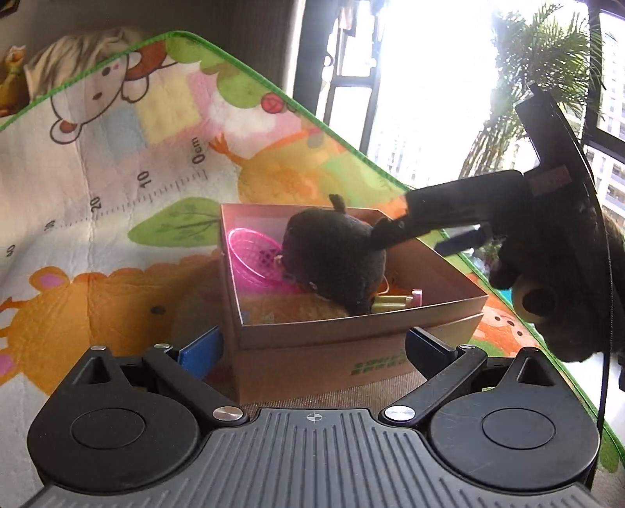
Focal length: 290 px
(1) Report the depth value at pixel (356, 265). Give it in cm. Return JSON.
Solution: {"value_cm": 19.7}
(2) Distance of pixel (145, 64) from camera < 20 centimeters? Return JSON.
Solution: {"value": false}
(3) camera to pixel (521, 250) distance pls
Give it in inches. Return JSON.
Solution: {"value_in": 6.2}
